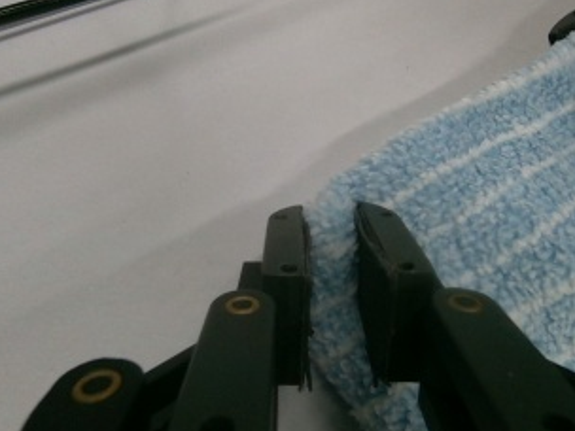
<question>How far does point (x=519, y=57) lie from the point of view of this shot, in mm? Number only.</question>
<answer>168</answer>
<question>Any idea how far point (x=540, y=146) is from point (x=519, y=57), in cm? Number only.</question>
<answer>7.5</answer>
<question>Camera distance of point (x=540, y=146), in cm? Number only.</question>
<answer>11.3</answer>
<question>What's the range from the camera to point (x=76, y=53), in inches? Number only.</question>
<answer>5.1</answer>
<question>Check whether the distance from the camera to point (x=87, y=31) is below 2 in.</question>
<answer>no</answer>
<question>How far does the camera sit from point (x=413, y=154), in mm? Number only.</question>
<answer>104</answer>
